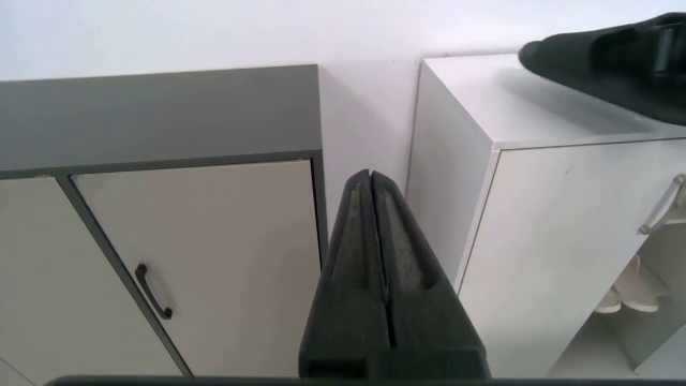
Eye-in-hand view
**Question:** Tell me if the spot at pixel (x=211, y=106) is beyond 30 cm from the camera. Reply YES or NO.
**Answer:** YES.

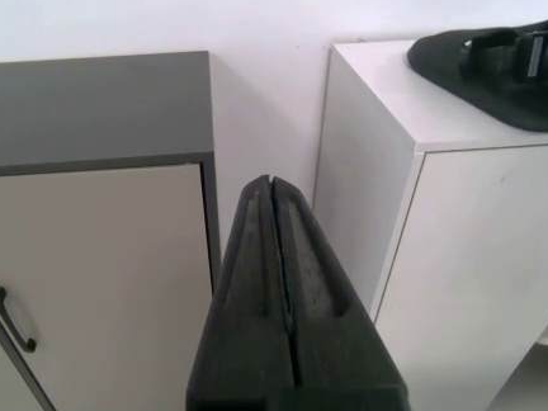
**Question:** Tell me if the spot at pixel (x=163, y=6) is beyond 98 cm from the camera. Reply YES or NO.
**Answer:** NO.

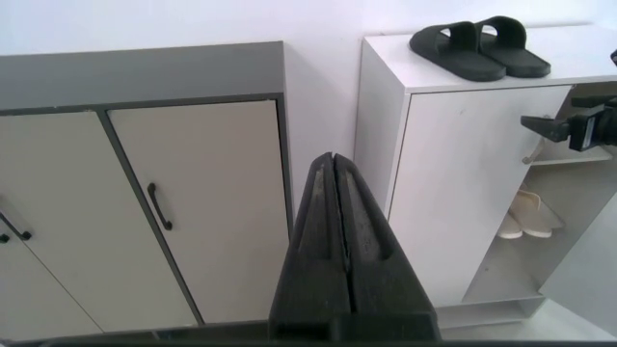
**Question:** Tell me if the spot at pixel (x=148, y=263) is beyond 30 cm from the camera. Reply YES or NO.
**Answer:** YES.

